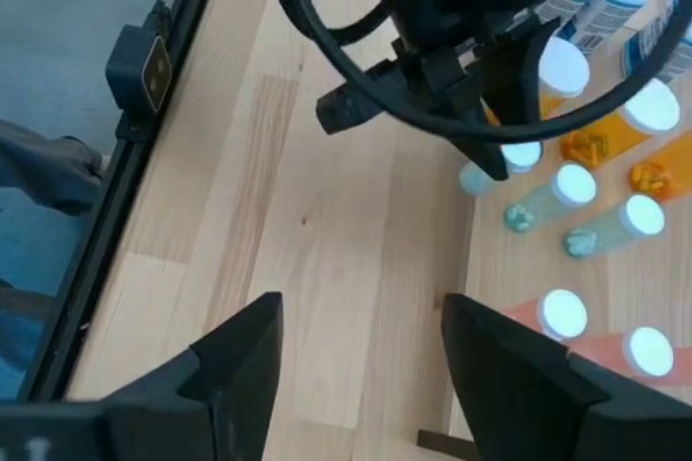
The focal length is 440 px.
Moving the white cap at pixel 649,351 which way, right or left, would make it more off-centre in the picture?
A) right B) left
A
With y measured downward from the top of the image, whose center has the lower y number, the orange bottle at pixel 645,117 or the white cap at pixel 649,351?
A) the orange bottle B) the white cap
A
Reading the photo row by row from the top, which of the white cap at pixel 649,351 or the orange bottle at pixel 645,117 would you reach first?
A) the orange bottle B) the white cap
A
